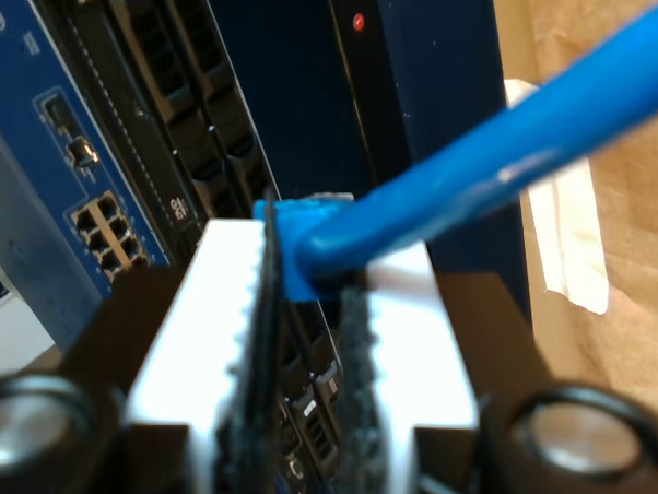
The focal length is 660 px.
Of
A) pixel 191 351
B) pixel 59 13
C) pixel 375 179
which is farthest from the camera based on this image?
pixel 375 179

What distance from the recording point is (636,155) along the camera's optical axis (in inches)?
14.46

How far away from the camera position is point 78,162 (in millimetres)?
346

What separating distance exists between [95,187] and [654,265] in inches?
12.70

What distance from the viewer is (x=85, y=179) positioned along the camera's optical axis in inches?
13.89

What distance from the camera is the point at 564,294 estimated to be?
0.464 metres

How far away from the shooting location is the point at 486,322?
0.273 feet

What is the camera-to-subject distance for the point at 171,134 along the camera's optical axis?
0.370 meters

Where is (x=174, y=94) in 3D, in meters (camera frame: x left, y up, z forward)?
(0.082, 0.081, 0.355)

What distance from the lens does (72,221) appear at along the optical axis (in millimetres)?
357

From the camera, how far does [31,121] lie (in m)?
0.322

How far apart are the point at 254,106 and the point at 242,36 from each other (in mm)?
46

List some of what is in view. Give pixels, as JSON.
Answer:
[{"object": "cable", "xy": [454, 185]}]

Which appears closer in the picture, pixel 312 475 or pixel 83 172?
pixel 83 172

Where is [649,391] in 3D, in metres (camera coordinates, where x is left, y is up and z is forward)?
(-0.217, -0.098, 0.454)

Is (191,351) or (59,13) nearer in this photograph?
(191,351)

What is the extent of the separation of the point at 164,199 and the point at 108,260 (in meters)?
0.047

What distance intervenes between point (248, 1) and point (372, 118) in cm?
15.1
